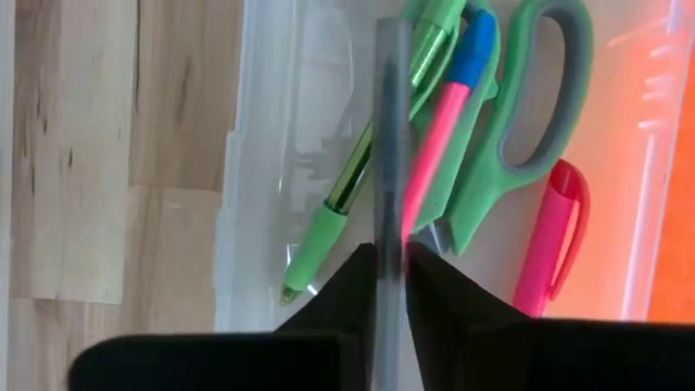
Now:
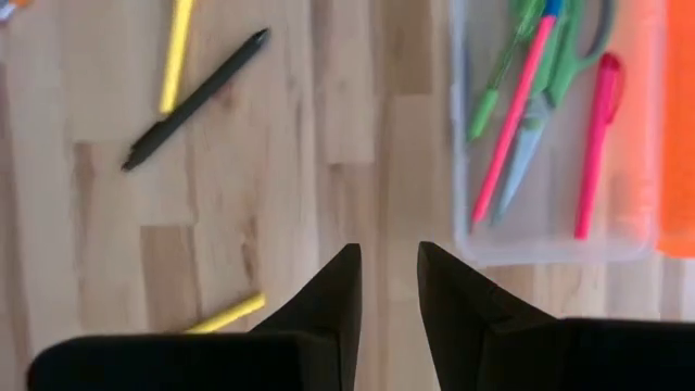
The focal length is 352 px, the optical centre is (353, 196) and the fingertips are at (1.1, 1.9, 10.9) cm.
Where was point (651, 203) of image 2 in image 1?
out of view
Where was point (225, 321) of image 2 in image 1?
out of view
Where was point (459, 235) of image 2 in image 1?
out of view
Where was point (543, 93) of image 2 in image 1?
[437, 225]
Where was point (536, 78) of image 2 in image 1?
[428, 199]
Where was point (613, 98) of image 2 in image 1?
[565, 250]
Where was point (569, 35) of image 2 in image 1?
[495, 126]
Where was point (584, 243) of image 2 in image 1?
out of view
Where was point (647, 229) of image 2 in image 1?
out of view
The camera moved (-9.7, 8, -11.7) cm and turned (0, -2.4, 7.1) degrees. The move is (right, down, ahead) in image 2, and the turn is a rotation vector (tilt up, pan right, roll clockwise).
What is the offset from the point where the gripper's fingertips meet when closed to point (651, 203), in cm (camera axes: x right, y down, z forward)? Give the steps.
Same point in image 1: out of view, so can't triangulate
Depth by eye ≈ 23.2 cm
Right of the camera ≈ 19.9 cm
Down from the camera ≈ 0.5 cm
Offset = (right, down, depth) - fingertips = (19.9, 0.5, 23.2) - (1.1, 1.9, 10.9) = (18.8, -1.4, 12.3) cm
If I closed now, would that point be between the fingertips? no
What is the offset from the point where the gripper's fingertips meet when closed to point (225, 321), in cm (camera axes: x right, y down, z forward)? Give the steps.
Same point in image 1: out of view, so can't triangulate
Depth by eye ≈ 26.0 cm
Right of the camera = (x - centre x) · depth / focal length = (225 - 353) · 26.0 / 352 = -9.5 cm
Down from the camera = (y - centre y) · depth / focal length = (321 - 196) · 26.0 / 352 = 9.2 cm
Offset = (right, down, depth) - fingertips = (-9.5, 9.2, 26.0) - (1.1, 1.9, 10.9) = (-10.6, 7.3, 15.1) cm
If I closed now, would that point be between the fingertips? no
